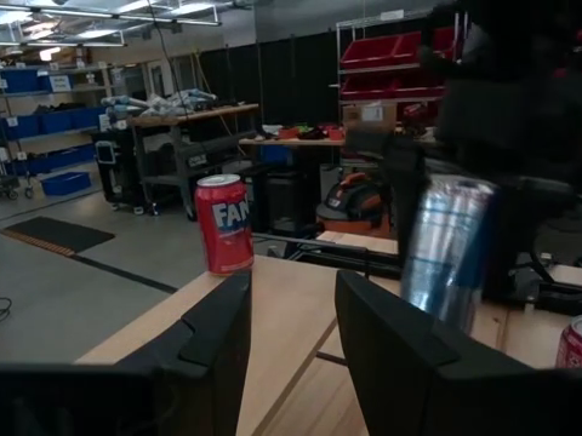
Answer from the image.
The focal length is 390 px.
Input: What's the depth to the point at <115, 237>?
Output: Close to 344 cm.
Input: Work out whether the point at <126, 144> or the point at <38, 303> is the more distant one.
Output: The point at <126, 144> lies farther out.
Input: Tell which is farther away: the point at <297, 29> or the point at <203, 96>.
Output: Farther: the point at <297, 29>
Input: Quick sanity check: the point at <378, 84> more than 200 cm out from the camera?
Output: Yes.
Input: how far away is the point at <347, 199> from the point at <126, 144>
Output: Close to 252 cm.
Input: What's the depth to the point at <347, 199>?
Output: Maybe 248 cm.
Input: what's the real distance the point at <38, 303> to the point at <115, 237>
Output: Around 110 cm, point to point.
